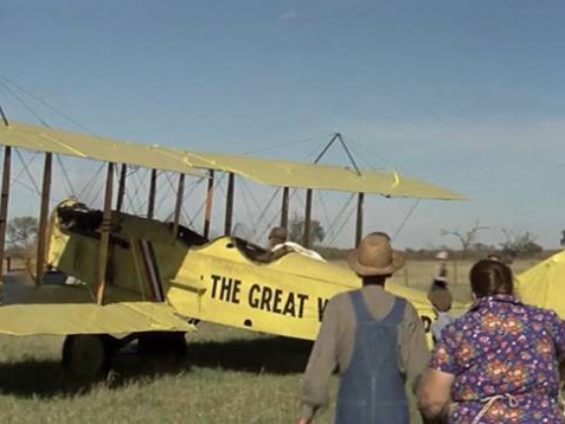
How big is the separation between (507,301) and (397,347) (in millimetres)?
526

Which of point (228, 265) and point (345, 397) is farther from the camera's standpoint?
point (228, 265)

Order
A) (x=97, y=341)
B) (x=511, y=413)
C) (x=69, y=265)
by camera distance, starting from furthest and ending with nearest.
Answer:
(x=69, y=265), (x=97, y=341), (x=511, y=413)

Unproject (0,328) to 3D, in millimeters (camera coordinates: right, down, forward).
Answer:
(-2536, 1050, 7802)

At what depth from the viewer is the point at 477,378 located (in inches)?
122

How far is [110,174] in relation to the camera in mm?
9124

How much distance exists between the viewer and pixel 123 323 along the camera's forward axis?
8721 millimetres

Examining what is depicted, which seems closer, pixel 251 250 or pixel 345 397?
pixel 345 397

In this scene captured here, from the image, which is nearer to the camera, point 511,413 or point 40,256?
point 511,413

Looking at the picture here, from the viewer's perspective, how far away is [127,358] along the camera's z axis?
10289 millimetres

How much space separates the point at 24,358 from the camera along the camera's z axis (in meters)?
10.1

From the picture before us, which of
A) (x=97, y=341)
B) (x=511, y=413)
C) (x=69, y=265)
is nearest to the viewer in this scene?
(x=511, y=413)

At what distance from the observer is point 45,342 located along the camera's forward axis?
11683mm

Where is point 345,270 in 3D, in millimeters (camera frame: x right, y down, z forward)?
(668, 624, 9153)

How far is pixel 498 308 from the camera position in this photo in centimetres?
317

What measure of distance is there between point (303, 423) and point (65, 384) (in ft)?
18.3

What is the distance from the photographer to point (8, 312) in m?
8.37

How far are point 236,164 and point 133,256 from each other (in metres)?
1.65

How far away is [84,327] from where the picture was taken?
838 cm

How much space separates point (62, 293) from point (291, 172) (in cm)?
320

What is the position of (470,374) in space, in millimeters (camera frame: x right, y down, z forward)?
(685, 592, 3120)

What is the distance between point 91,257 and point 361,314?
7570mm

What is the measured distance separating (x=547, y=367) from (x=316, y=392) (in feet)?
3.01
